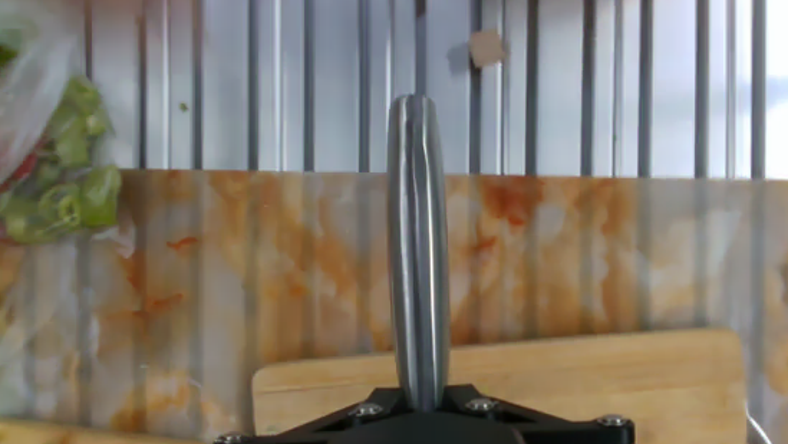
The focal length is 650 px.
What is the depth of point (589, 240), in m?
0.468
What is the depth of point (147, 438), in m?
0.463
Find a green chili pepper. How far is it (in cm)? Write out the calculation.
Pixel: (101, 184)
Endpoints: (100, 167), (100, 226)
Size in the image = 226 - 167 = 59 px
True size ~ 4.1 cm
Distance = focal length * true size / size in the image = 650 * 4.1 / 59 = 45.2 cm
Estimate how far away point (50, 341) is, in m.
0.472
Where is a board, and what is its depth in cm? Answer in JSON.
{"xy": [662, 378], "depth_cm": 45.1}
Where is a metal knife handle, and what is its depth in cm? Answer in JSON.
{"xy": [416, 217], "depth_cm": 16.0}
